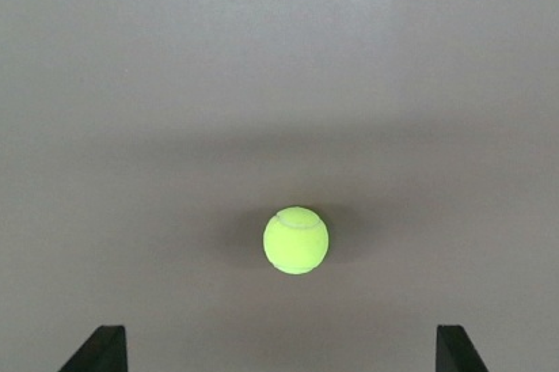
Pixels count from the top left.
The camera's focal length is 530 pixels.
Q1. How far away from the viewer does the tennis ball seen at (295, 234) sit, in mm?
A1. 482

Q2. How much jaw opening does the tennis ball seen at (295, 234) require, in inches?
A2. 2.3

